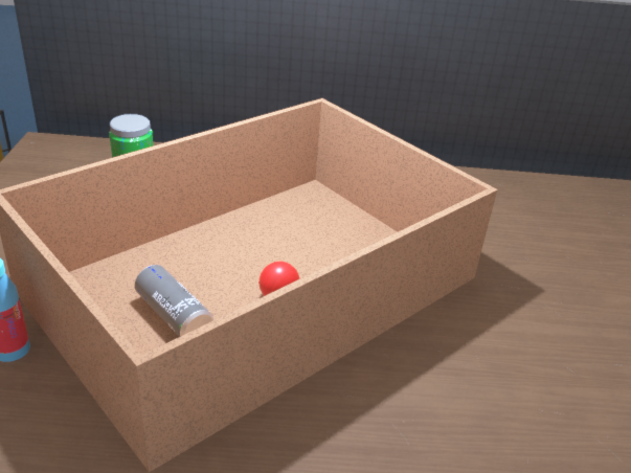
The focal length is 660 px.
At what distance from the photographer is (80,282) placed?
3.318 ft

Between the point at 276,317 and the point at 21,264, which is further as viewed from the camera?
the point at 21,264

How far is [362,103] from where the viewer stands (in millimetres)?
1414

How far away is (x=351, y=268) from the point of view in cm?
83.1

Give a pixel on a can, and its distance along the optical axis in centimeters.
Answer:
[171,300], 91.6 centimeters

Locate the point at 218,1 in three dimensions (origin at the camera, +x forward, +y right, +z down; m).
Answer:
(1.304, -0.192, -0.463)

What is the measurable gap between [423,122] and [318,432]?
822 mm

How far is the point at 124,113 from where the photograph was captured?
1448 millimetres

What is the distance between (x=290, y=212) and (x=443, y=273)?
1.081ft

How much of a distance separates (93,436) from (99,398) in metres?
0.047

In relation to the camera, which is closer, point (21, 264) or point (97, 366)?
point (97, 366)

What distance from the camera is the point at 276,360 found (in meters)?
0.818

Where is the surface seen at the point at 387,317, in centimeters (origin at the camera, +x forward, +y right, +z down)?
(95.8, 10.4, 11.7)

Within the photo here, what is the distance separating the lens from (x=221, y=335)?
72.2 centimetres

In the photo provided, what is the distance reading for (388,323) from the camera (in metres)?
0.969

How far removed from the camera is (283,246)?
112.4 cm

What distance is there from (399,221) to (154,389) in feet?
1.986

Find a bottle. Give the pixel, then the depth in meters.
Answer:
(2, 313), 0.829 meters

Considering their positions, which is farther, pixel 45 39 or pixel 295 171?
pixel 45 39
